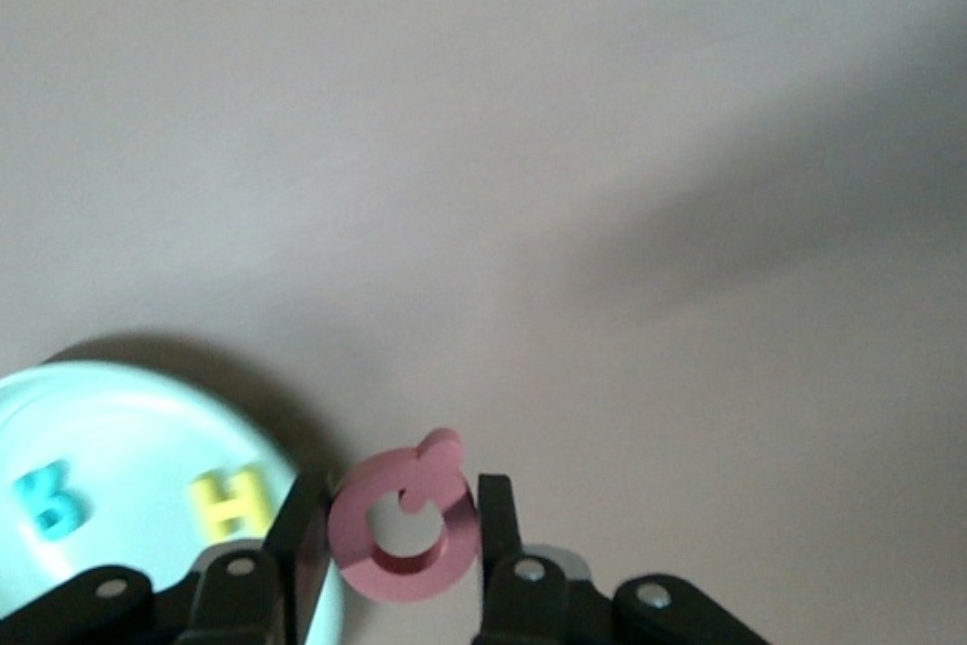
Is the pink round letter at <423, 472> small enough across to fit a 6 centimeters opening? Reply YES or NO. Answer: YES
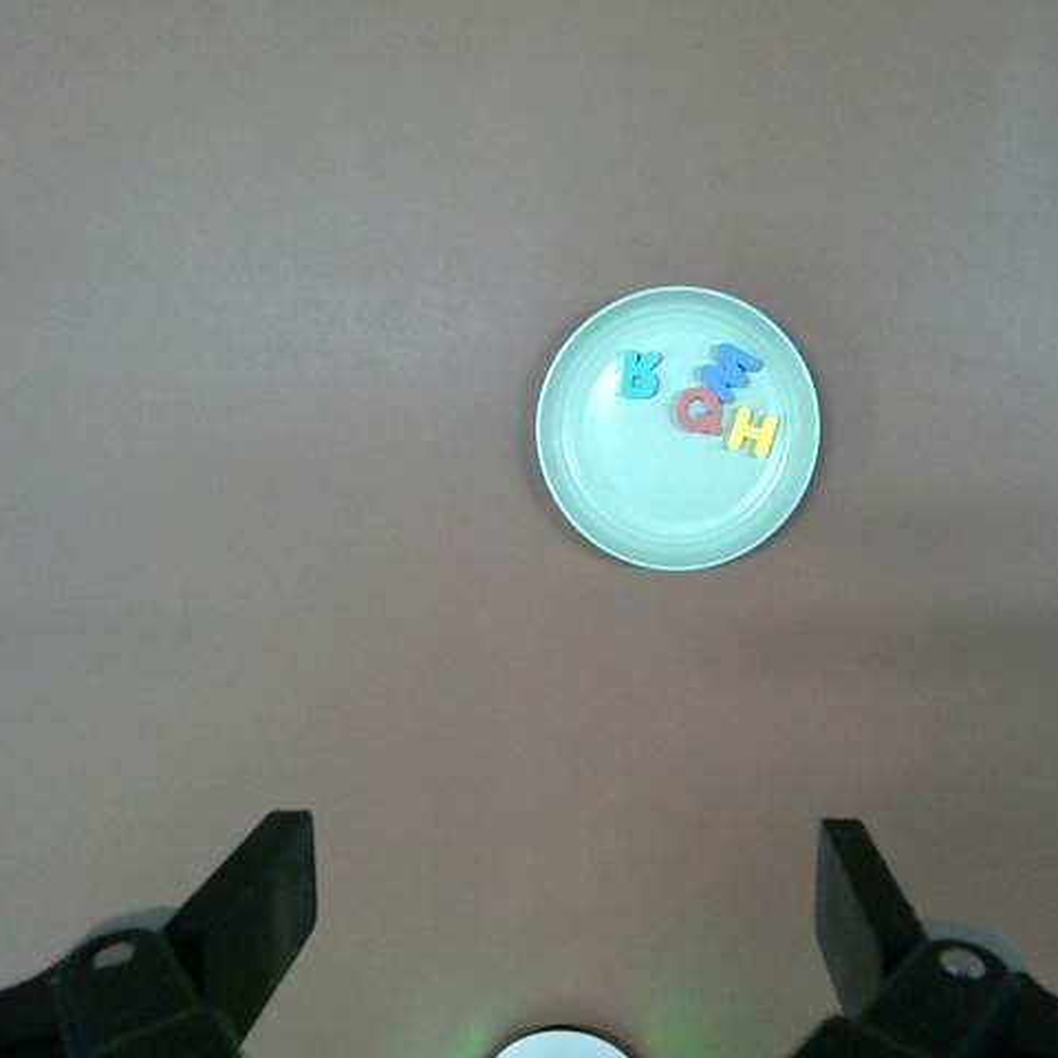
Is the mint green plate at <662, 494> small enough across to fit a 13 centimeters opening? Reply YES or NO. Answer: NO
